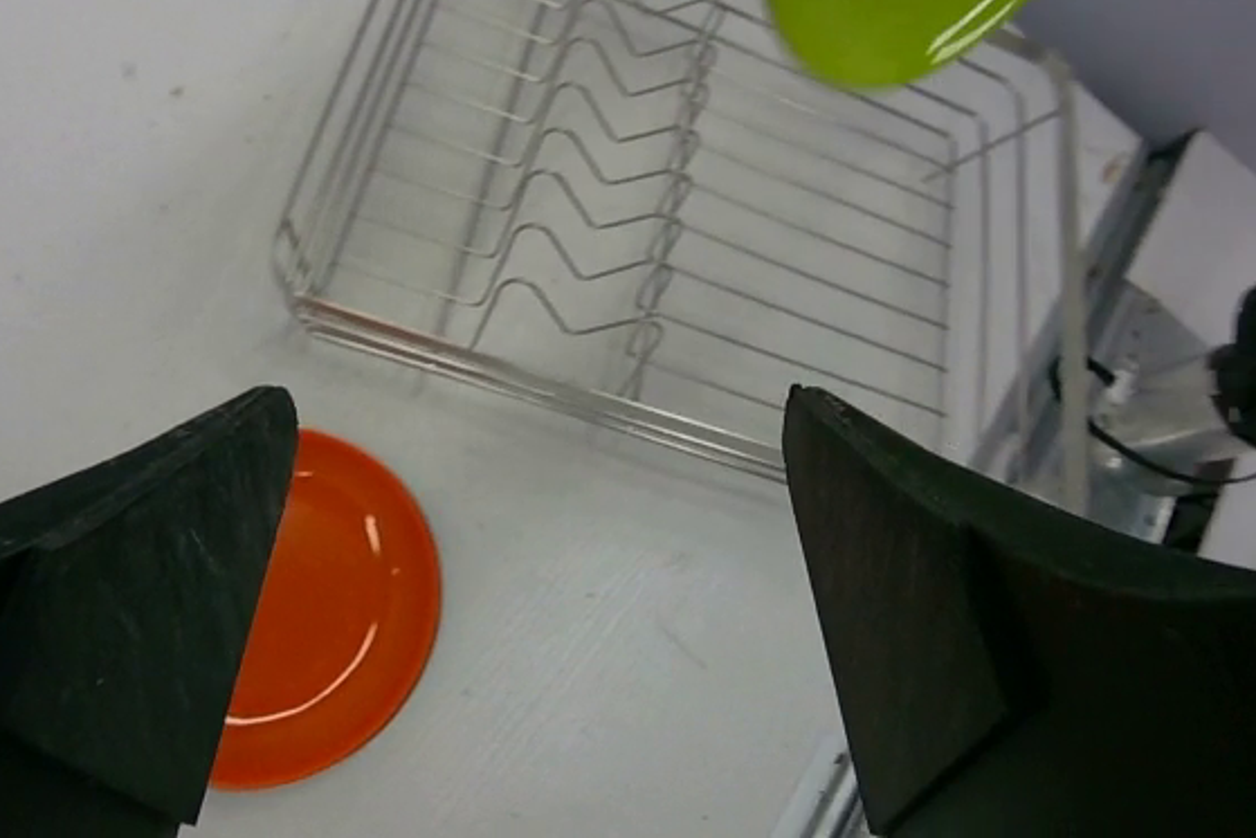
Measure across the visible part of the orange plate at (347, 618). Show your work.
True size: about 13.3 cm
Edge pixels: (305, 776), (384, 467)
Size in the image = sqrt((384 - 305)^2 + (776 - 467)^2) = 319 px
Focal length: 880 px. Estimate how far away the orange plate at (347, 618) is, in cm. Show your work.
Depth = focal length * true size / size in the image = 880 * 13.3 / 319 = 36.7 cm
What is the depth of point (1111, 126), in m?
0.705
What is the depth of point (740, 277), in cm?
53.8
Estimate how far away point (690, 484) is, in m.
0.483
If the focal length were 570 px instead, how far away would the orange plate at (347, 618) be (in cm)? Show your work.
Depth = focal length * true size / size in the image = 570 * 13.3 / 319 = 23.8 cm
